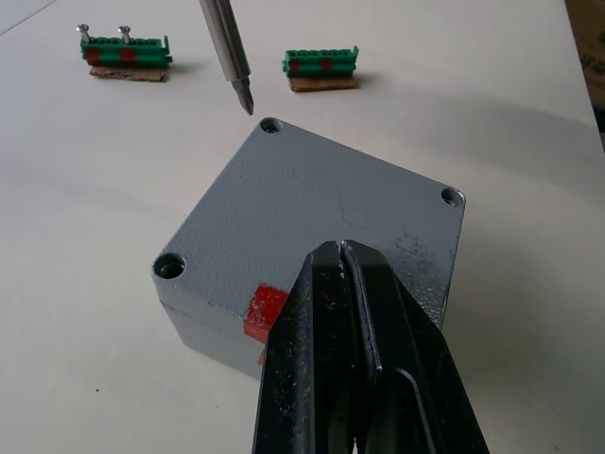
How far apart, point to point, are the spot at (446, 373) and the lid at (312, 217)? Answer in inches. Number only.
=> 2.7
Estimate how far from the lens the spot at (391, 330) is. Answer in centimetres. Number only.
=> 6.2
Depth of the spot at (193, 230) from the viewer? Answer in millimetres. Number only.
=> 109
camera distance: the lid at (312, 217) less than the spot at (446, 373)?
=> no
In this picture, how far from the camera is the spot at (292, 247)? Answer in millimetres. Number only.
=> 110
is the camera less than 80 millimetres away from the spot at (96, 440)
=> no
